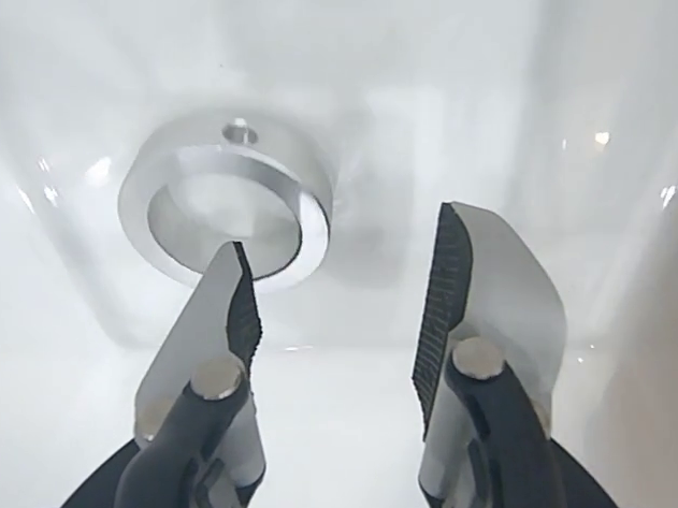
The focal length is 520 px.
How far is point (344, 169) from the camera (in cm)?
13.5
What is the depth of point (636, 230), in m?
0.141
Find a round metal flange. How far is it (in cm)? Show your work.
Pixel: (214, 177)
Endpoints: (121, 190), (331, 206)
Size in pixels = sqrt((331 - 121)^2 + (206 - 190)^2) = 211 px
True size ≈ 5.4 cm
Distance from the camera = focal length * true size / size in pixels = 520 * 5.4 / 211 = 13.3 cm
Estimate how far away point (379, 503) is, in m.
0.165
